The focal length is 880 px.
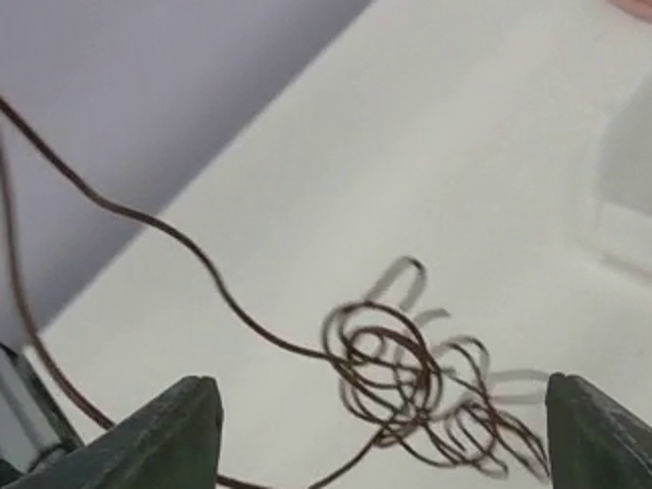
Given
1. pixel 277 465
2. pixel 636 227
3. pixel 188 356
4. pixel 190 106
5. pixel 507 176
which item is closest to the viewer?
pixel 636 227

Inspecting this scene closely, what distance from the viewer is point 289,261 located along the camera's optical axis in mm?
640

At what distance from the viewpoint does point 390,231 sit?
606 millimetres

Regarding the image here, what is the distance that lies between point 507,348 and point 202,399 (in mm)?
385

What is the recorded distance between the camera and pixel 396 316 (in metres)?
0.557

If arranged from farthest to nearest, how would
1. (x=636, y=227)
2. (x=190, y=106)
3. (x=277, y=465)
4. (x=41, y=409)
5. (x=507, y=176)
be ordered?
(x=190, y=106), (x=41, y=409), (x=507, y=176), (x=277, y=465), (x=636, y=227)

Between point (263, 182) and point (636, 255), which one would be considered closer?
point (636, 255)

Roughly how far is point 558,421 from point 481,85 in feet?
1.788

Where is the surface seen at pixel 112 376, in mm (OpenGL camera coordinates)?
(-159, -100, -665)

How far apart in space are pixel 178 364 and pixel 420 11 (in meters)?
0.363

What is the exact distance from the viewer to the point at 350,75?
0.749 meters

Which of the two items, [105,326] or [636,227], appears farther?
[105,326]

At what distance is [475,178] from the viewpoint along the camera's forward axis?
0.596 m

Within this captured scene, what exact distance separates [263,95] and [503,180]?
0.319 m

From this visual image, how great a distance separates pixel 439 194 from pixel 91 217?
0.333 meters

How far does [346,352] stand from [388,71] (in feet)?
0.891

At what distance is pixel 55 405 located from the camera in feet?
2.224

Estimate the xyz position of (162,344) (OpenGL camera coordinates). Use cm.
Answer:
(-12.0, -7.5, -65.6)

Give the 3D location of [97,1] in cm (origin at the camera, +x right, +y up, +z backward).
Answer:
(-17.9, 19.2, -71.7)

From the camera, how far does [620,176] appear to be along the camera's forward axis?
47.5 centimetres

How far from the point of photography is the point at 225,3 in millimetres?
778

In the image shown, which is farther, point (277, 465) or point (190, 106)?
point (190, 106)

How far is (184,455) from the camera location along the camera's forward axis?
0.123 metres
